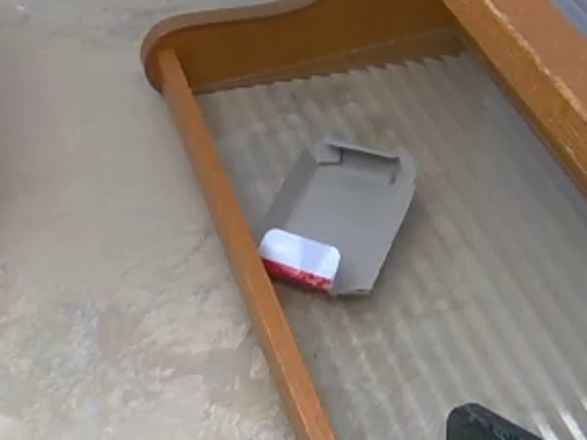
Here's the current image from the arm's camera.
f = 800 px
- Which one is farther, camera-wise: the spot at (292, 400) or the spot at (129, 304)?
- the spot at (129, 304)
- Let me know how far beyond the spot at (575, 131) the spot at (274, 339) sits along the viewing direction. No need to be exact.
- 111 mm
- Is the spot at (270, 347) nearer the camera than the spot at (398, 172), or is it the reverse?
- the spot at (270, 347)
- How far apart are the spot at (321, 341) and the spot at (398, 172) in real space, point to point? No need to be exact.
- 93 mm
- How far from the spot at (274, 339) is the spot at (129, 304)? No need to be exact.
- 70 mm
